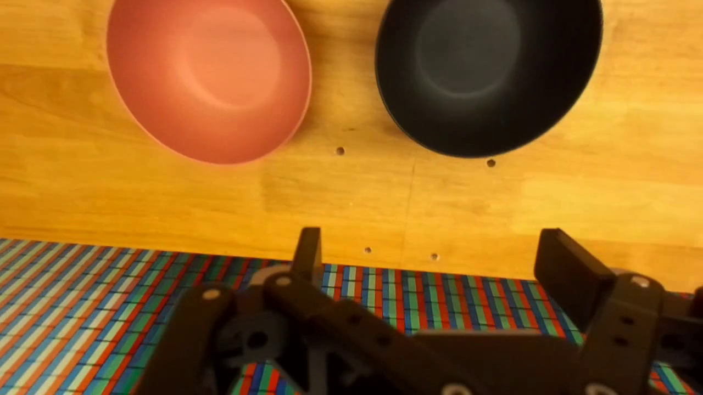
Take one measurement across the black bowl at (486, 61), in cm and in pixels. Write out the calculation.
Physical size ≈ 16.9 cm
Opposite edges: (377, 78), (589, 78)
Size in pixels = 589 − 377 = 212 px
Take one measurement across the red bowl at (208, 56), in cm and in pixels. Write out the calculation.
Physical size ≈ 16.9 cm
Opposite edges: (113, 82), (311, 82)
Size in pixels = 311 − 113 = 198 px
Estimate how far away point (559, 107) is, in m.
0.34
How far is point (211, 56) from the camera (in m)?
0.39
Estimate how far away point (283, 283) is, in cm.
11.3
